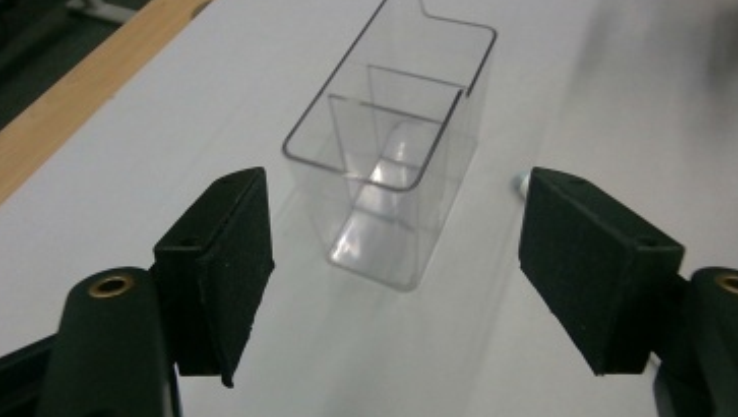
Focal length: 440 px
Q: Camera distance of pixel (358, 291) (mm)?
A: The camera is 259 mm from pixel (358, 291).
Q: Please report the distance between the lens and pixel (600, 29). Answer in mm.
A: 364 mm, roughly.
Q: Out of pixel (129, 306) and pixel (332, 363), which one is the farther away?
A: Pixel (332, 363) is further.
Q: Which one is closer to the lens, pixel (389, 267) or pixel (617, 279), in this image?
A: Pixel (617, 279) is nearer.
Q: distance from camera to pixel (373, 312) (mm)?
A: Looks like 251 mm.
